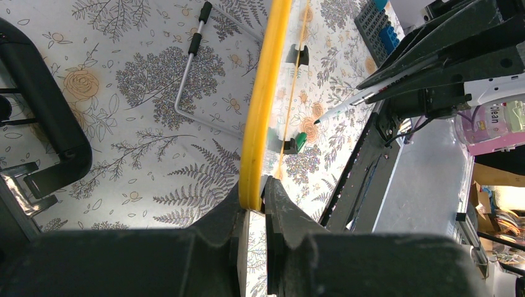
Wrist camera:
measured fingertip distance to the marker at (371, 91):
6.6 inches
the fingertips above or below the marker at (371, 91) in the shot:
below
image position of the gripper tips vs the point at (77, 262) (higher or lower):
higher
